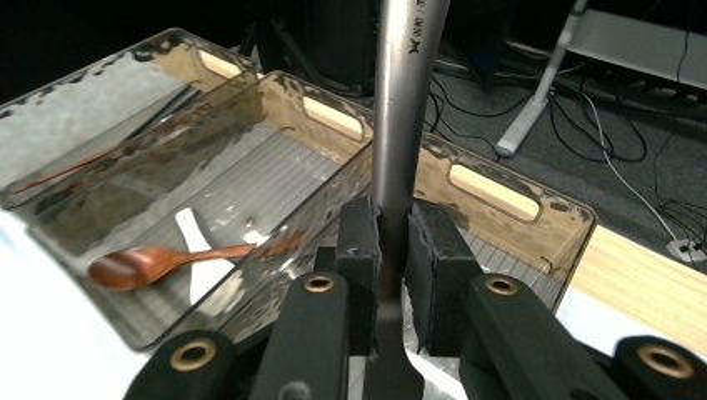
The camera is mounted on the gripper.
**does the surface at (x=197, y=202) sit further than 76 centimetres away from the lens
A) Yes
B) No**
B) No

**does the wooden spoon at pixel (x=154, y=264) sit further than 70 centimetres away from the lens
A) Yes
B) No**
B) No

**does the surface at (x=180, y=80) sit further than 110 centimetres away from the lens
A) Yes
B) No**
B) No

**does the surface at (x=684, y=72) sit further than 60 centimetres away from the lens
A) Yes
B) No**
A) Yes

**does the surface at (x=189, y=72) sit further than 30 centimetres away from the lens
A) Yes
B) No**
A) Yes

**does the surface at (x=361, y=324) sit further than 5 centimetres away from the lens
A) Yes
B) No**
A) Yes

